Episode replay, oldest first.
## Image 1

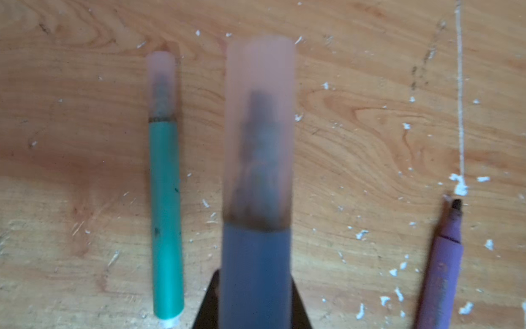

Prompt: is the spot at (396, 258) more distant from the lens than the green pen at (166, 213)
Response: Yes

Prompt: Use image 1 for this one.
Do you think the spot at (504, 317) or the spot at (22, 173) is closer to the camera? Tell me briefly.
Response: Should be the spot at (22, 173).

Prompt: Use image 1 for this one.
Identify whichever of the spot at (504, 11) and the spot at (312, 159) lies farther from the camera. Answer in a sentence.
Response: The spot at (504, 11) sits farther back.

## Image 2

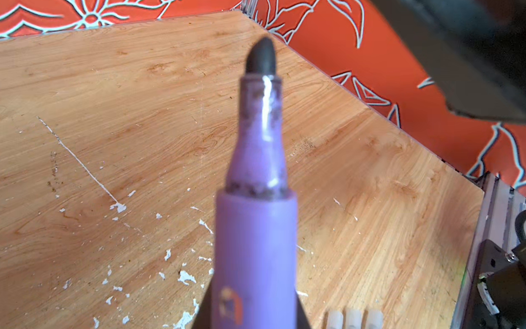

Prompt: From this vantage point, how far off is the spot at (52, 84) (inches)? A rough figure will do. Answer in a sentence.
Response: It's 16 inches away.

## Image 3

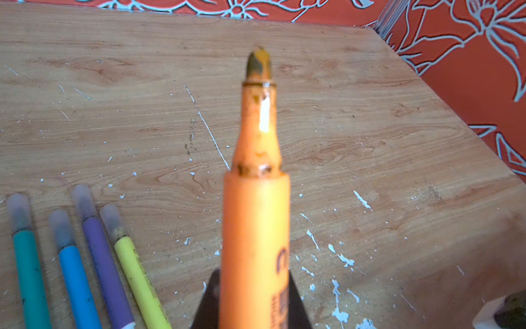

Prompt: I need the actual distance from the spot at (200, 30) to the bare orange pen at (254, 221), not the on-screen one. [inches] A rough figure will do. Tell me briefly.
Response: ~20 inches

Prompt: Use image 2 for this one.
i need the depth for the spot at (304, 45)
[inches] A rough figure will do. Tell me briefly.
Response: Maybe 31 inches.

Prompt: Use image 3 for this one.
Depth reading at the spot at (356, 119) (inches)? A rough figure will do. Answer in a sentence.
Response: The depth is 20 inches.

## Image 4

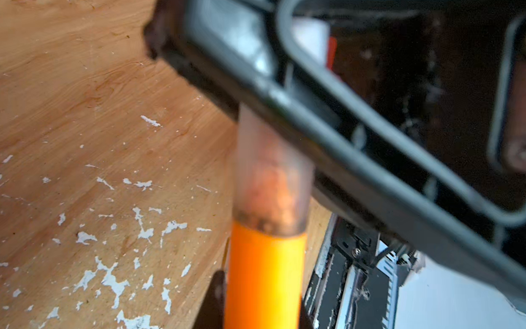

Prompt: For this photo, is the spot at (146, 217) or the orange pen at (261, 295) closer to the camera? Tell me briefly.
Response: The orange pen at (261, 295), I think.

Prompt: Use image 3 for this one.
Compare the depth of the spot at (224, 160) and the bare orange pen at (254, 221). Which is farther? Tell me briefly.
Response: Looks like the spot at (224, 160).

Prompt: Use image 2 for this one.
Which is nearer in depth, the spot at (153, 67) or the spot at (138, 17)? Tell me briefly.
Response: Should be the spot at (153, 67).

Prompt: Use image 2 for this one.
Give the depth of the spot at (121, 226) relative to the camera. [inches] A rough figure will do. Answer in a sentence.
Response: The spot at (121, 226) sits about 12 inches away.

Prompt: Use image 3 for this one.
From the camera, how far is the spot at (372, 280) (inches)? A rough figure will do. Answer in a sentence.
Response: I'd say 14 inches.

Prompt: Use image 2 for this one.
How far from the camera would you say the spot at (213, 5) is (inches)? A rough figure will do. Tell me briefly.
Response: Approximately 29 inches.

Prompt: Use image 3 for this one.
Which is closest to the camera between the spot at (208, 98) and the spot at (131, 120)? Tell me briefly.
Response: The spot at (131, 120), it seems.

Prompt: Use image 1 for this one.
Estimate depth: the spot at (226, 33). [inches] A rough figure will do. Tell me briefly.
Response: Maybe 6 inches.

